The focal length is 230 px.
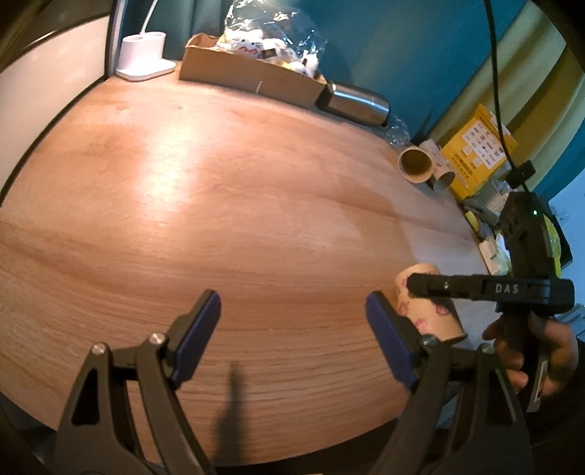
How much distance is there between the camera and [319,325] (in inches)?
6.68

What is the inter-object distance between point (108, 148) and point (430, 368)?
0.29 meters

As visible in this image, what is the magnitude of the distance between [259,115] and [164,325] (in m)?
0.30

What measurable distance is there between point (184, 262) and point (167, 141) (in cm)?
14.4

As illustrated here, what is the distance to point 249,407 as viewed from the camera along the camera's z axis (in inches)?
4.55

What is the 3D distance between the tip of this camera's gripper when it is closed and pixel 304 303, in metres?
0.05

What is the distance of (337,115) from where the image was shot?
42.3cm

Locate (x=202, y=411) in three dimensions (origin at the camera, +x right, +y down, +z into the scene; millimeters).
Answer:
(-56, 110, 102)

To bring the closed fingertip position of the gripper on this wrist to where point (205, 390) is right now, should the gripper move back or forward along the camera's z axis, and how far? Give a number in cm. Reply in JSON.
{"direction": "back", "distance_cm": 1.9}

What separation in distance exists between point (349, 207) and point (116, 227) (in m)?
0.24

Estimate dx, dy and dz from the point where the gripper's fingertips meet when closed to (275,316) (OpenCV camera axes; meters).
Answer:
(-0.012, 0.023, 0.029)

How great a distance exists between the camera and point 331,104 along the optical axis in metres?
0.39

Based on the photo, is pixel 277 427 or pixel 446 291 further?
pixel 446 291

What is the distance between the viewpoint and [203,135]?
22.6 cm

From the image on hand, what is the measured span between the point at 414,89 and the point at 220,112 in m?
0.50

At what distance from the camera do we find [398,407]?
0.499 ft

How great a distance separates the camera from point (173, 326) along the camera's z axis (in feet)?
0.26

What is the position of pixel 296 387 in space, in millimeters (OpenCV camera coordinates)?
(4, 107, 136)

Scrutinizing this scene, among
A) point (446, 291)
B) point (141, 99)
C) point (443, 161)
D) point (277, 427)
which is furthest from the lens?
point (443, 161)

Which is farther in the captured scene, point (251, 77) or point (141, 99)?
point (251, 77)

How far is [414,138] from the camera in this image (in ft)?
1.91

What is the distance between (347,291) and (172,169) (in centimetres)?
20.1

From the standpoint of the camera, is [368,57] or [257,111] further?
[368,57]

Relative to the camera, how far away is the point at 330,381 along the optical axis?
14.7 centimetres

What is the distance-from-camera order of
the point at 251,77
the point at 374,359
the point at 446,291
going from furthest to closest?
the point at 251,77, the point at 374,359, the point at 446,291

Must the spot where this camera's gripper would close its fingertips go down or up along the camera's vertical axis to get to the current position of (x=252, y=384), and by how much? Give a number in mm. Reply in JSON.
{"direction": "down", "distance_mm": 63}

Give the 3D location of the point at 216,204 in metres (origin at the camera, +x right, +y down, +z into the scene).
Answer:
(-0.065, -0.030, 0.188)
